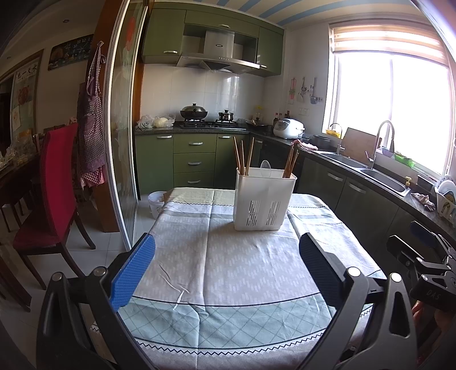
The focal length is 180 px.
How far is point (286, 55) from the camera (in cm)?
174.3
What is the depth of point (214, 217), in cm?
49.5
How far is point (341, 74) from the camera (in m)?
1.293
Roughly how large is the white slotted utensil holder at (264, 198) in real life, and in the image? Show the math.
True span ≈ 13.8 cm
Opposite edges: (234, 198), (289, 202)
Span in the image = √((289 − 234)² + (202 − 198)²) = 55 px
